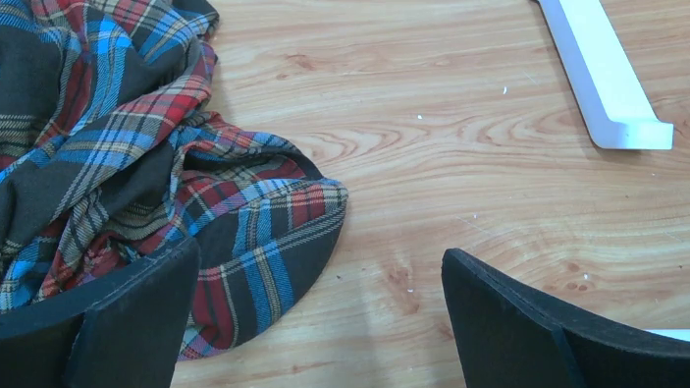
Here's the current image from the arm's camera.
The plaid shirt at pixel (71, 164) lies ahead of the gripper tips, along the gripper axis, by 46 millimeters.
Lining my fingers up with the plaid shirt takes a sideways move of 109 millimeters to the left.
